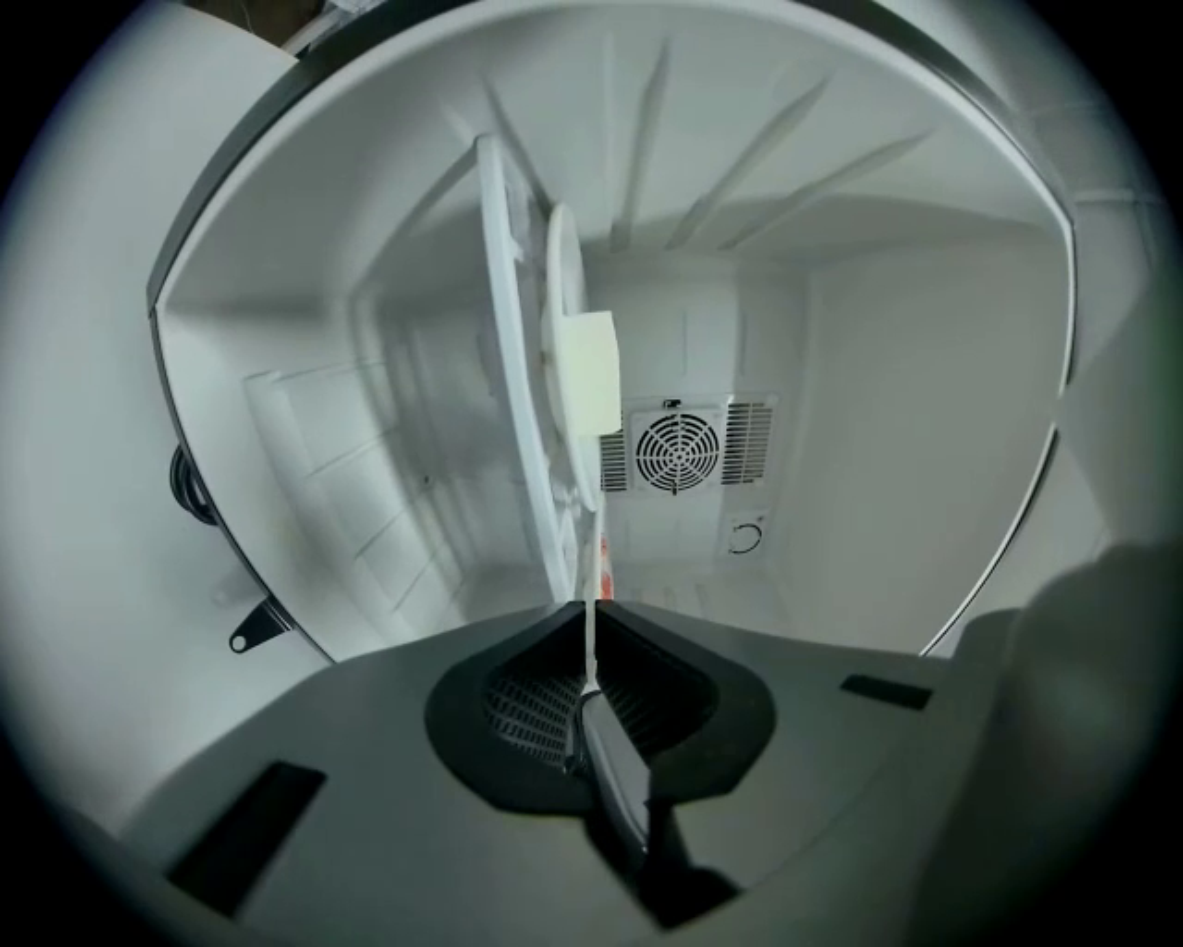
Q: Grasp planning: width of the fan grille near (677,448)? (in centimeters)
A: Approx. 8.1 cm
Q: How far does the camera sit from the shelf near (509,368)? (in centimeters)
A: Approx. 8.0 cm
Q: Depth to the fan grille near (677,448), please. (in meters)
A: Approx. 0.256 m
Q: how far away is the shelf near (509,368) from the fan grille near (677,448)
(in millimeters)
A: Approx. 208 mm
